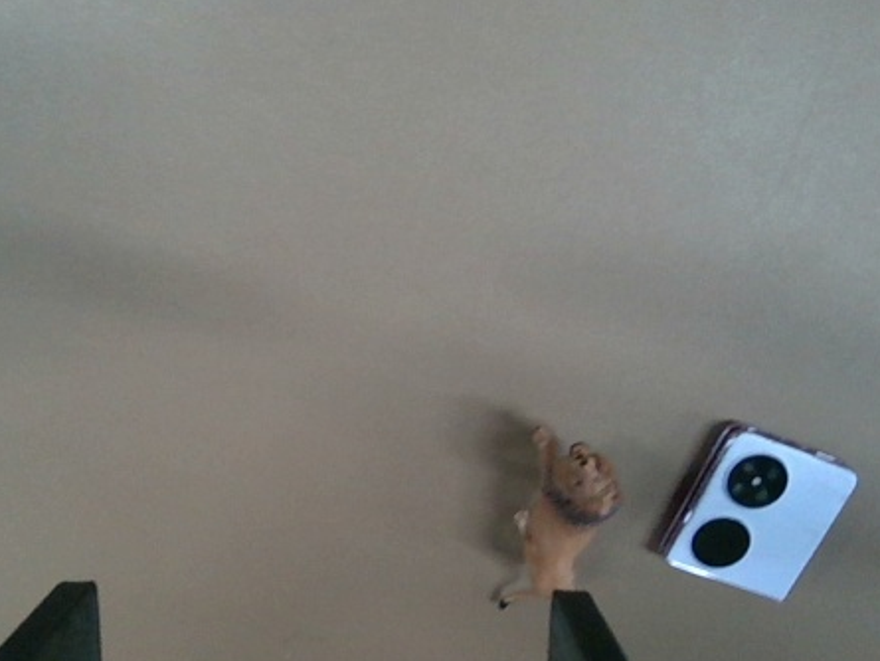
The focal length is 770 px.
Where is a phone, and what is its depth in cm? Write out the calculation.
Pixel: (760, 495)
Endpoints: (720, 580), (789, 442)
Size in pixels = √((789 − 720)² + (580 − 442)²) = 154 px
Real size ≈ 8.5 cm
Depth = focal length × real size / size in pixels = 770 × 8.5 / 154 = 42.5 cm
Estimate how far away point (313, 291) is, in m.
0.39
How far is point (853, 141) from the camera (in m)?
0.36
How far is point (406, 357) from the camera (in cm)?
40.3
